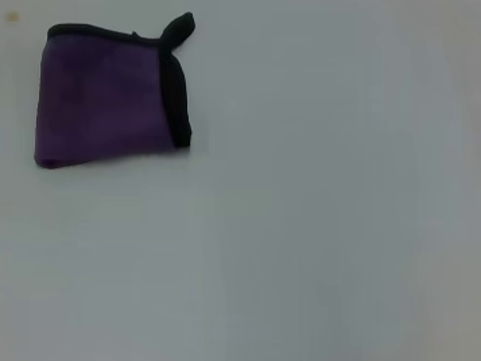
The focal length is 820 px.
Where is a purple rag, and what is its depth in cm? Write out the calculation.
Location: (107, 97)
Endpoints: (39, 97), (184, 84)
Size in the image = √((184 − 39)² + (97 − 84)²) = 146 px
Real size ≈ 10.3 cm
Depth = focal length × real size ÷ size in the image = 820 × 10.3 ÷ 146 = 57.8 cm
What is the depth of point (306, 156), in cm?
56.5
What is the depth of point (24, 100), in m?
0.591
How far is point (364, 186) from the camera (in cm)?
55.3
